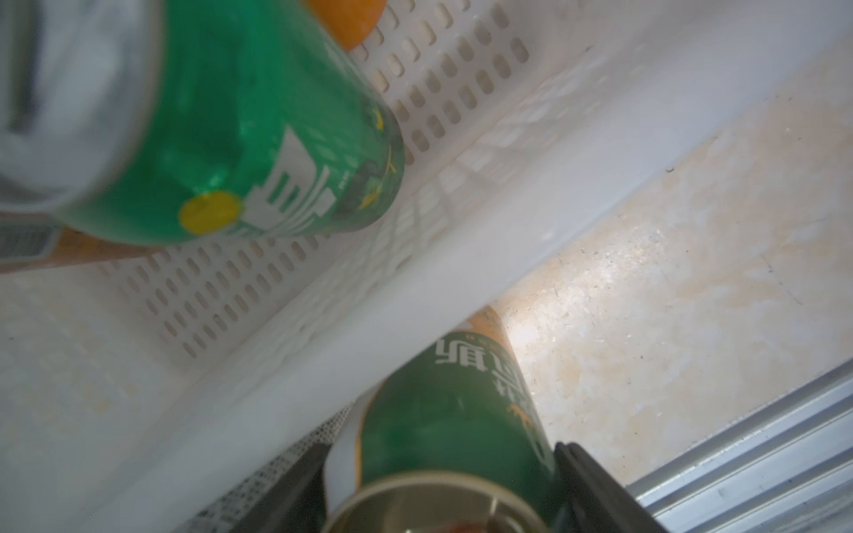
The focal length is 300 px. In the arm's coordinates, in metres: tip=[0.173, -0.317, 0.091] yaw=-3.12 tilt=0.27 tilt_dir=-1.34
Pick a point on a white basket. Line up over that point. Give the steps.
White basket: at (176, 361)
Where the gripper would land: (441, 342)
Offset right in the image: about -0.161 m
Offset up in the image: about -0.016 m
Image right, in the arm's axes = (cos(yaw), sin(yaw)) = (cos(-3.12), sin(-3.12)) = (-1.000, -0.022)
Image up, in the arm's axes = (-sin(yaw), cos(yaw)) = (0.022, -1.000)
Move = offset right * image right + offset up * image up = -0.161 * (-1.000, -0.022) + (-0.016) * (0.022, -1.000) = (0.161, 0.020) m
New position = tip + move = (0.173, -0.317) + (0.161, 0.020) = (0.334, -0.297) m
Length of the move = sqrt(0.161^2 + 0.020^2) = 0.162 m
Lined up before moving (within 0.02 m)? 0.162 >= 0.02, so no
